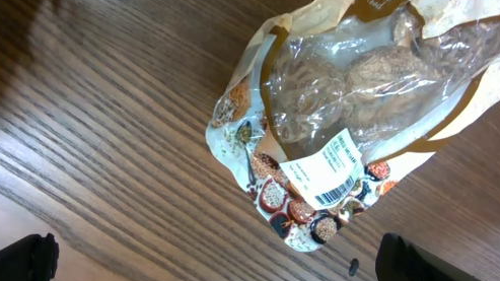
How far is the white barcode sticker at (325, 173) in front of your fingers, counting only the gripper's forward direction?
7.3cm or so.
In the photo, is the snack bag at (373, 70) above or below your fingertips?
In the photo, the snack bag at (373, 70) is above the fingertips.
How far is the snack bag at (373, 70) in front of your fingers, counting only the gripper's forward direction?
7.8cm or so.
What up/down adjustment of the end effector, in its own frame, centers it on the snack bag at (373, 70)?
In the gripper's frame, the vertical correction needed to align with the snack bag at (373, 70) is 3.3cm up.
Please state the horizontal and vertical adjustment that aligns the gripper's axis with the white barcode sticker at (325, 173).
It's 5.7cm right and 2.0cm down in the gripper's frame.
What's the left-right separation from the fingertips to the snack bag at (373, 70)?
For the snack bag at (373, 70): 7.3cm right.
